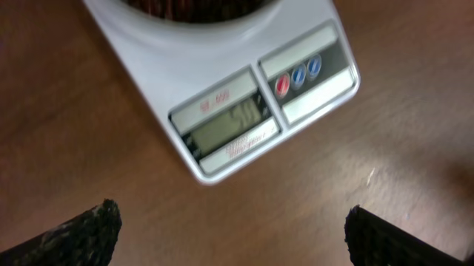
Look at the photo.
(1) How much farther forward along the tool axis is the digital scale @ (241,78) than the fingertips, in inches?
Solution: 3.9 in
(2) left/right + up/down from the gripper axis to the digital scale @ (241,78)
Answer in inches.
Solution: 0.1 in to the right and 1.3 in up
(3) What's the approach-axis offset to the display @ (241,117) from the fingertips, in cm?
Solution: 9.2 cm
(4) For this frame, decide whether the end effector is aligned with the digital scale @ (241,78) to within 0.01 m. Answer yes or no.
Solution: no
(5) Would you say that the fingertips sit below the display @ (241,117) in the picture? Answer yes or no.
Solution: yes
